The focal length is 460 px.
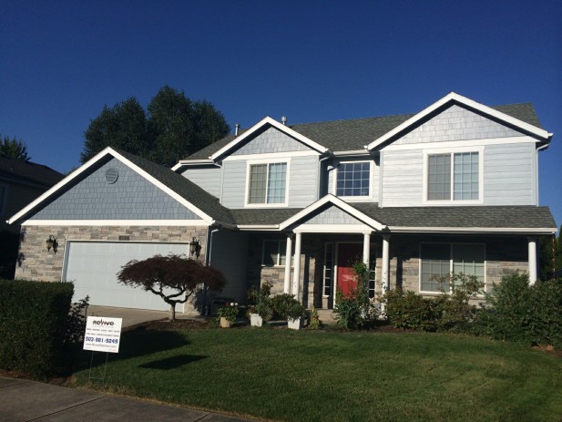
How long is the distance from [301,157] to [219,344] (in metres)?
8.92

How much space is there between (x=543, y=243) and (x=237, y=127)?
48.8 feet

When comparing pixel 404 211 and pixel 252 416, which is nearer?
pixel 252 416

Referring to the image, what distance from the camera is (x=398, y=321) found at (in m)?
12.6

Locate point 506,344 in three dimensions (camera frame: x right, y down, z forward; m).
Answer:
(5.37, 3.16, 10.98)

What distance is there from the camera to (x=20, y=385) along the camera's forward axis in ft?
25.4

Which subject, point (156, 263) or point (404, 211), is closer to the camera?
point (156, 263)

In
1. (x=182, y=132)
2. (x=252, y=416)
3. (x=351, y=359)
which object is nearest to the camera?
(x=252, y=416)

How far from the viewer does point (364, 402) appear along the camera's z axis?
6.79 metres

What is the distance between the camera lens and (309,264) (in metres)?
17.0

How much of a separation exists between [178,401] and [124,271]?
269 inches

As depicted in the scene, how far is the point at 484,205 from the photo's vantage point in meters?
14.8

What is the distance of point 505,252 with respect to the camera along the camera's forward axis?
572 inches

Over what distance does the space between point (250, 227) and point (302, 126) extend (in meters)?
7.27

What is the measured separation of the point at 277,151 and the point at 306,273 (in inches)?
192

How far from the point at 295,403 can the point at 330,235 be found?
10.7 metres

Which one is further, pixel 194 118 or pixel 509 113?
pixel 194 118

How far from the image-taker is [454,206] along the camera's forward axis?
15195mm

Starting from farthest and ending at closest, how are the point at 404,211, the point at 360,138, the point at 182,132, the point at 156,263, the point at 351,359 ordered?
1. the point at 182,132
2. the point at 360,138
3. the point at 404,211
4. the point at 156,263
5. the point at 351,359

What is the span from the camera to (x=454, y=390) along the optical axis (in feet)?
24.4

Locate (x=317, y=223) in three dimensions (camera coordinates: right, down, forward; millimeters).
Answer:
(1190, 417, 15102)

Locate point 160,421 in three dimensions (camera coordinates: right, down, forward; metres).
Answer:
(-1.57, 2.75, 6.05)

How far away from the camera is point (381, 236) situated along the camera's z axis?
16312mm
